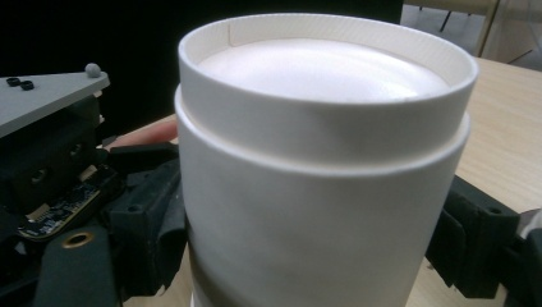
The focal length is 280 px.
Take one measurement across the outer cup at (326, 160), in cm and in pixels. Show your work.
Real size ≈ 5.6 cm
Endpoints: (180, 160), (458, 160)
Apparent size = 458 - 180 = 278 px
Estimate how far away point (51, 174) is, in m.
0.118
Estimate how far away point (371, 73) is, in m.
0.073
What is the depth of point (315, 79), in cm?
7.0
